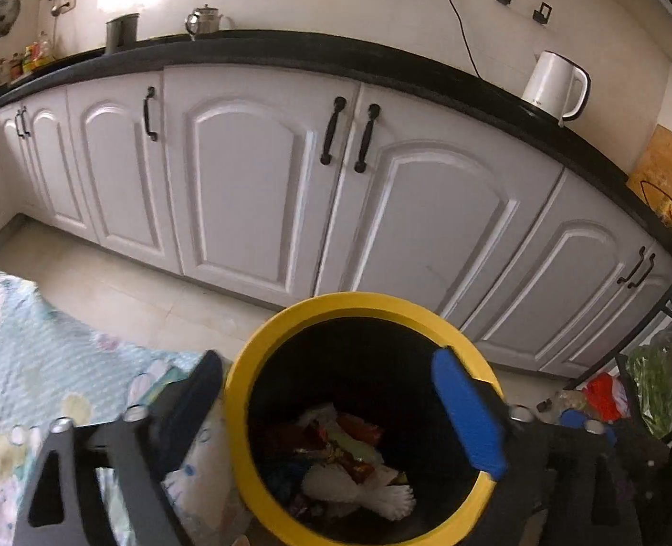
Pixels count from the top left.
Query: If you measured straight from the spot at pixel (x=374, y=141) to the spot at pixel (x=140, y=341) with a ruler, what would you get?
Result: 82.4 cm.
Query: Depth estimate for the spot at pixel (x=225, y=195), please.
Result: 59.0 cm.
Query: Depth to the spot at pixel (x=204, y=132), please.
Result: 49.5 cm.
